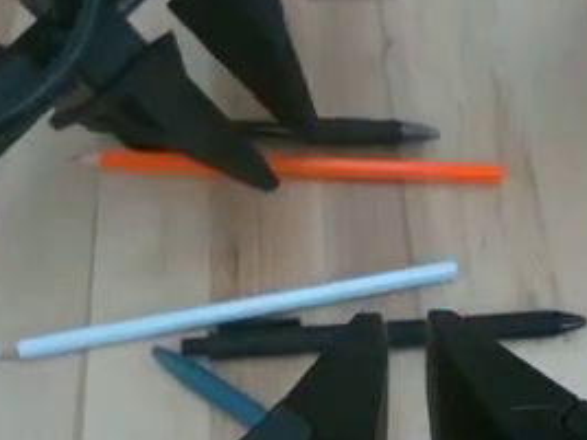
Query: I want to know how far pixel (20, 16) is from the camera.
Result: The depth is 32.5 cm.
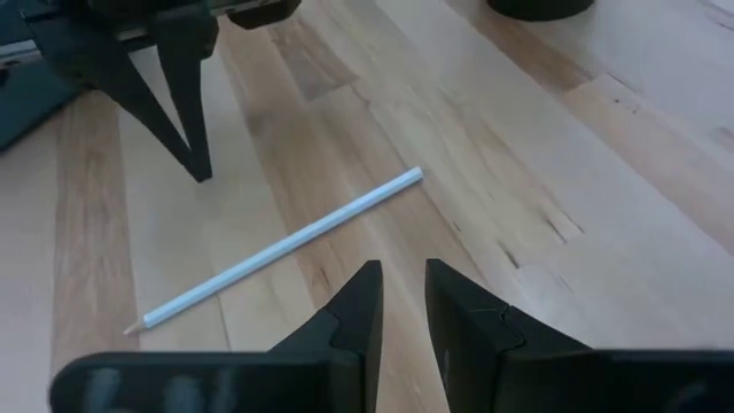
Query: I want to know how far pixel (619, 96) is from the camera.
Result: The depth is 21.6 cm.
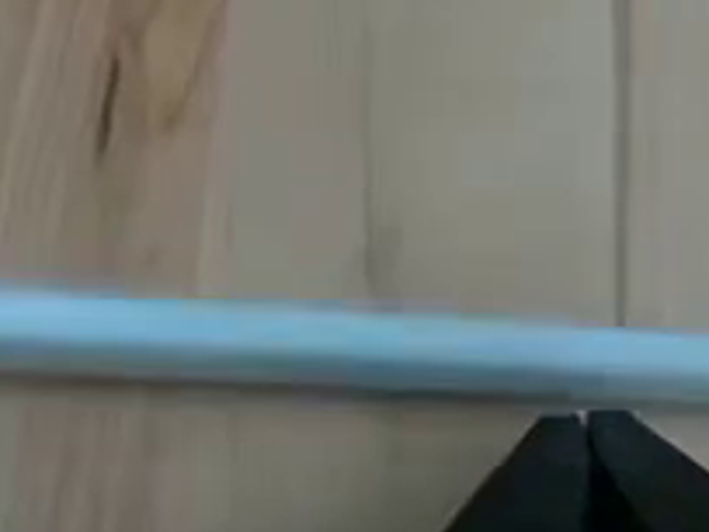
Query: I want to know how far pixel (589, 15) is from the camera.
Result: The depth is 12.6 cm.
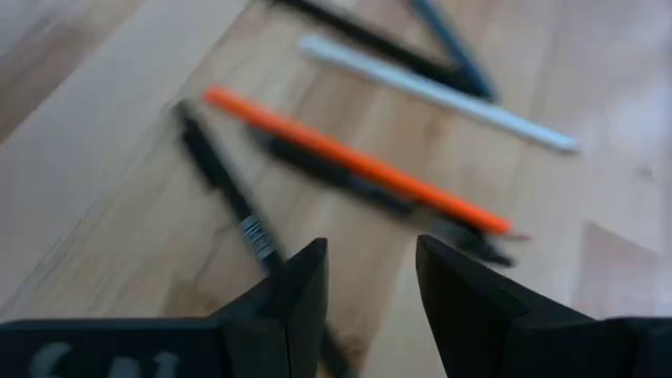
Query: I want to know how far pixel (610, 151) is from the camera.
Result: The depth is 20.5 cm.
